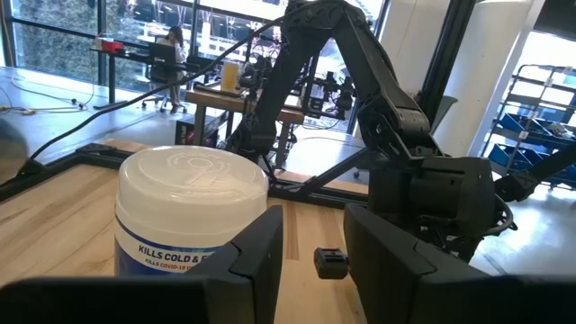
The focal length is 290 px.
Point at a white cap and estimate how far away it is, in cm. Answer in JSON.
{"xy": [193, 190], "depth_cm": 17.9}
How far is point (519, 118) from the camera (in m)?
3.661
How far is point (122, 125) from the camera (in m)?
3.349
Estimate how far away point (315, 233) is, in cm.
56.4
